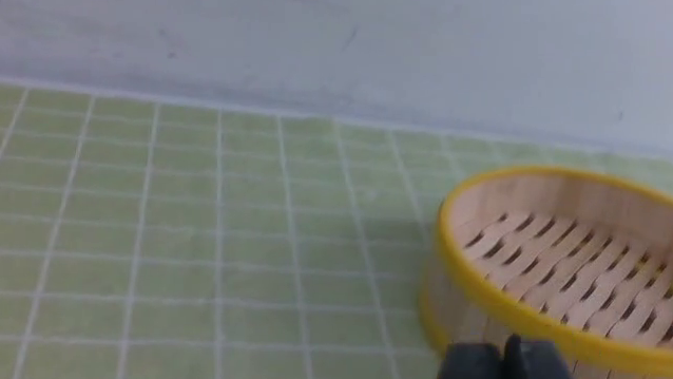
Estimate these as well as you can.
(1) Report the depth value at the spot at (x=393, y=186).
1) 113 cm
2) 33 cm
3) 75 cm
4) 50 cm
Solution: 3)
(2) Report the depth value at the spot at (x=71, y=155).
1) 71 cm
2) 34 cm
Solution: 1)
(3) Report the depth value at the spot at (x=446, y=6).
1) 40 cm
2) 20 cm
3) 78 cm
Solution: 3)
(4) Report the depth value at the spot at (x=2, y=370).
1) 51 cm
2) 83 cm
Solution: 1)
